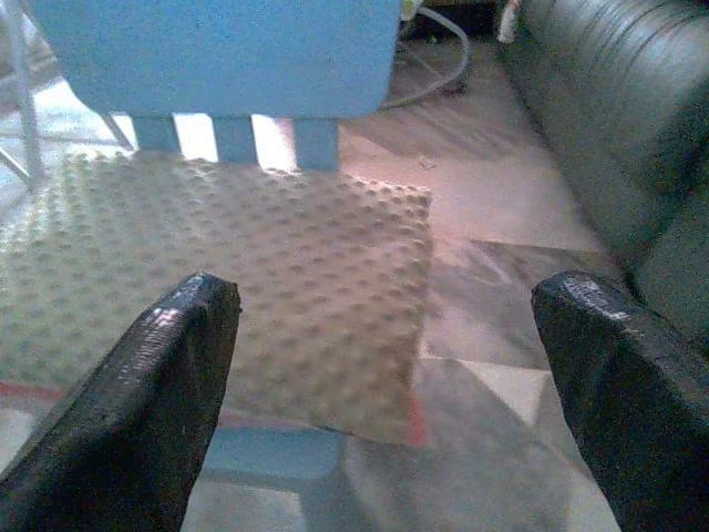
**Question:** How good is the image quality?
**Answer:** It is fairly poor, with a grainy, slightly blurry look and some washed-out bright patches behind the chair.

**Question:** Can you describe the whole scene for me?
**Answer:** A blue chair with a bumpy beige pad on its seat stands on a patterned floor in tan, grey and white. A dark, shiny padded piece of furniture that looks like a sofa runs along the right side. Two black gripper fingers reach in from the bottom corners, and a pale cable lies on the floor in the background.

**Question:** What distance separates the sofa seen at 620,100 from the camera?
**Answer:** Approximately 72.8 cm

**Question:** Which has more distance from the camera: the surface at 454,453 or the surface at 669,417?
**Answer:** The surface at 454,453

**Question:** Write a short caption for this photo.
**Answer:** A bumpy beige cushion on a blue chair, seen between two black gripper fingers.

